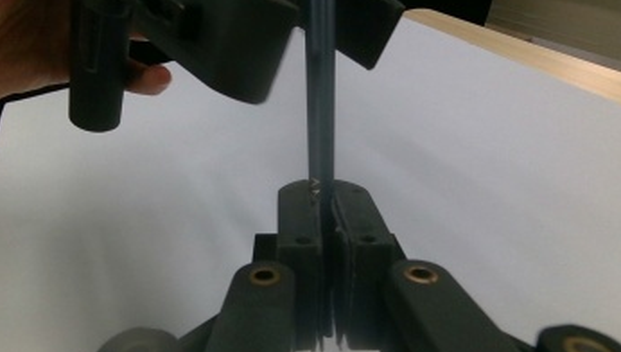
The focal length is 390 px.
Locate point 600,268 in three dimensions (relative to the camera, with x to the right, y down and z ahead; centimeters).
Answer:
(15.7, 5.0, 21.9)

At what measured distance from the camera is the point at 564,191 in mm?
267

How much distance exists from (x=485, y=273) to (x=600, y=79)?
32.3 centimetres

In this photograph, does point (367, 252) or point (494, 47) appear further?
point (494, 47)

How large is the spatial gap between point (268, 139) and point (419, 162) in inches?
4.96

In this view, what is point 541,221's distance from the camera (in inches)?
9.76

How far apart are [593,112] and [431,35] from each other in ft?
0.69

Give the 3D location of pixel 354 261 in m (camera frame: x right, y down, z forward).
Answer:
(0.008, 0.017, 0.076)

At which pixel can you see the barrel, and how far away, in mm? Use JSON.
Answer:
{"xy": [320, 92], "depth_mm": 84}

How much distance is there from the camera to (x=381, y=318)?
0.08 m

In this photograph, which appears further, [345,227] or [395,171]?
[395,171]

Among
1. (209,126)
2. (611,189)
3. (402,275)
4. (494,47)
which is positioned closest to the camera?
(402,275)

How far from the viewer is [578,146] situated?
30.3 cm

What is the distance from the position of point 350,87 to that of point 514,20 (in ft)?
5.01

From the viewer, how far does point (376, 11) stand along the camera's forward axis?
131 mm

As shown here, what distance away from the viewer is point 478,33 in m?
0.54

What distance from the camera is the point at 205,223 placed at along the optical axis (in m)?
0.26

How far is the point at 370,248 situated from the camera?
7.5 cm
